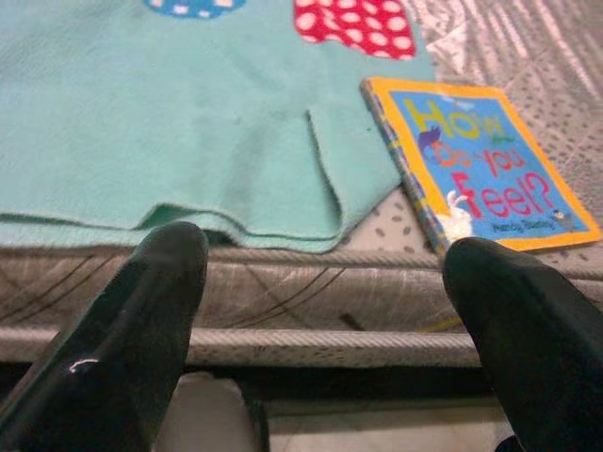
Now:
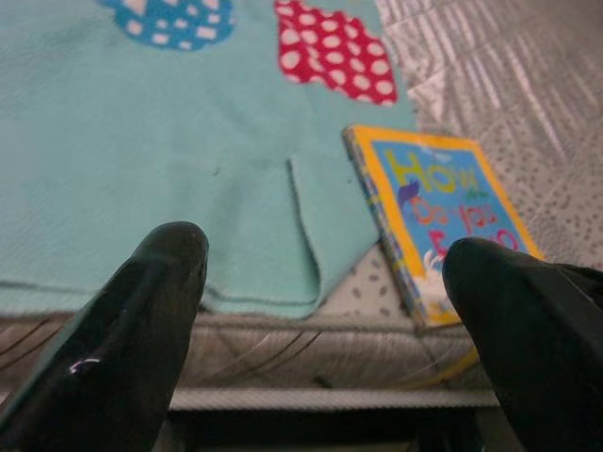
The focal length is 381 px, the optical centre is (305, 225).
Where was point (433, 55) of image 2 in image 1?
[454, 10]
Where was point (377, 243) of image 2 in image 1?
[399, 186]
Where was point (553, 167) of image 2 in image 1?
[588, 111]
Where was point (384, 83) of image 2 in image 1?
[402, 38]
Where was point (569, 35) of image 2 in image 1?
out of view
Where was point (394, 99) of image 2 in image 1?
[412, 53]
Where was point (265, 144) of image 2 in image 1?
[284, 98]
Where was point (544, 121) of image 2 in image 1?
[577, 67]
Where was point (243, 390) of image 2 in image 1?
[274, 328]
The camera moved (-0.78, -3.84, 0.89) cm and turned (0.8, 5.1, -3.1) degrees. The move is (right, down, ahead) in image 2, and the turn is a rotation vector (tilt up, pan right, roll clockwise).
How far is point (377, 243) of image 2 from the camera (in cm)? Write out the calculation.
In image 1: (399, 186)
Lens distortion: small
Corrected for the turn = (399, 186) rotated by (-0.8, -5.1, 3.1) degrees = (365, 196)
Shift in y = 196 − 243 = -47 px
Pixels from centre = 196 − 225 = -29 px
Depth = (focal length × move down − pixels from centre × move ahead) / shift = (381 × (-3.84) − (-29) × 0.89) / (-47) = (-1463.04 − (-25.81)) / (-47) = -1437.23 / (-47) = 30.6 cm
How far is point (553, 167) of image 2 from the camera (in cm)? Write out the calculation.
In image 1: (588, 111)
Lens distortion: small
Corrected for the turn = (588, 111) rotated by (-0.8, -5.1, 3.1) degrees = (543, 137)
Shift in y = 137 − 167 = -30 px
Pixels from centre = 137 − 225 = -88 px
Depth = (focal length × move down − pixels from centre × move ahead) / shift = (381 × (-3.84) − (-88) × 0.89) / (-30) = (-1463.04 − (-78.32)) / (-30) = -1384.72 / (-30) = 46.2 cm
